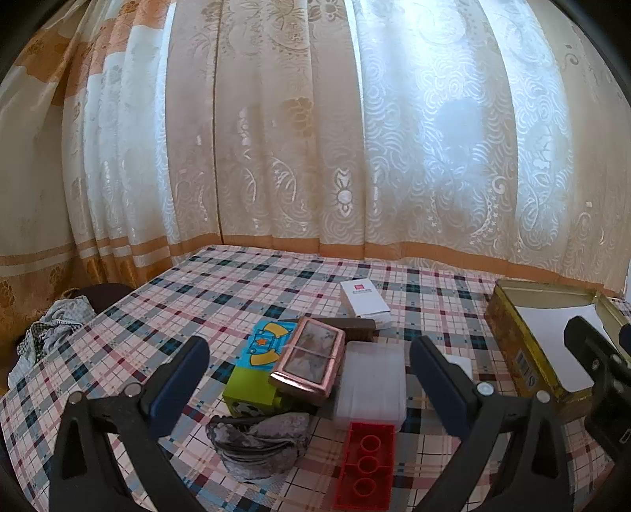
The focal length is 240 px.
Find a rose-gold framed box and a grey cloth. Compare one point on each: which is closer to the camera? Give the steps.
Rose-gold framed box: pixel (312, 392), depth ≈ 14.8 cm
Grey cloth: pixel (264, 452), depth ≈ 11.0 cm
Depths: 11.0 < 14.8
Closer to the camera: grey cloth
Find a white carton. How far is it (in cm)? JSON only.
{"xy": [362, 299], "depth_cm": 27.3}
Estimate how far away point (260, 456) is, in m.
0.108
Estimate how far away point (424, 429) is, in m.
0.141
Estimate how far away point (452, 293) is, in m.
0.317
